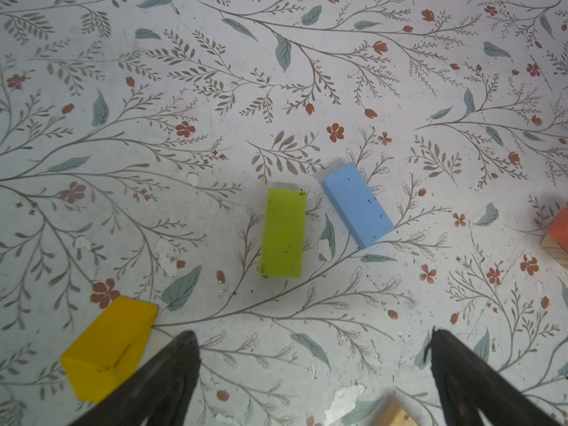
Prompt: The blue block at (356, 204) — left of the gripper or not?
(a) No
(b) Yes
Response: (a) No

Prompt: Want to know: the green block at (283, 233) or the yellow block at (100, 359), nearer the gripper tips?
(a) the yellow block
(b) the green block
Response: (b) the green block

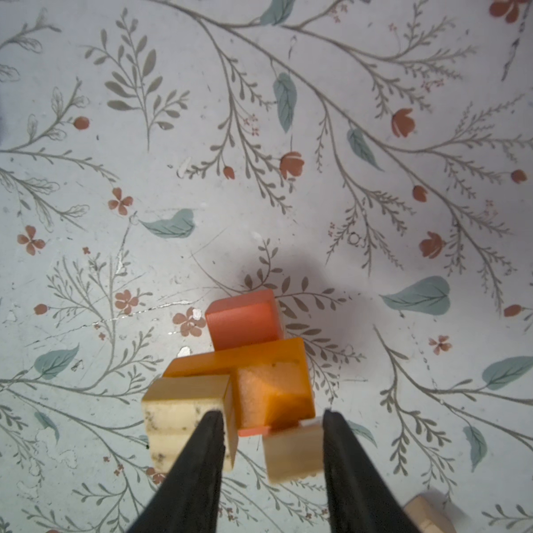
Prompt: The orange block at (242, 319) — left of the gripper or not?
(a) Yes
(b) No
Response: (a) Yes

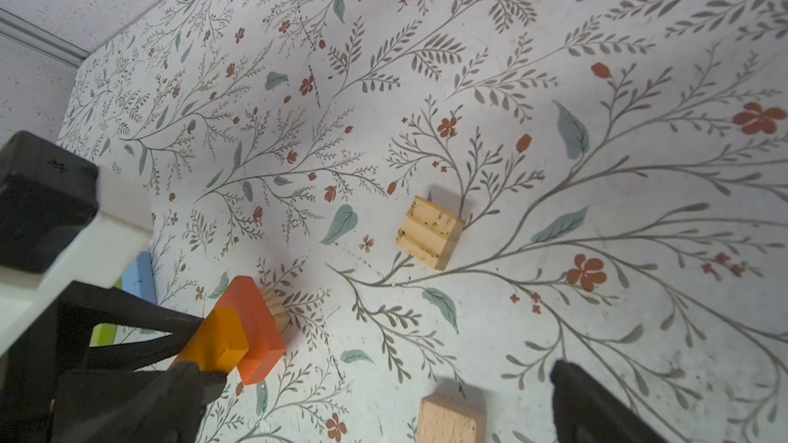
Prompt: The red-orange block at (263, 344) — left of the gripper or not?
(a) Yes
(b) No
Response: (a) Yes

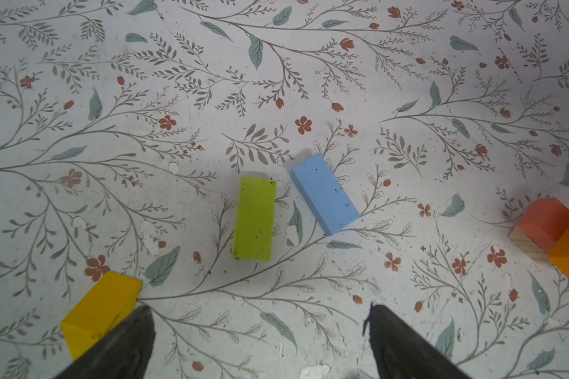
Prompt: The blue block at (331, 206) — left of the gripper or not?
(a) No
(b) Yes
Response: (a) No

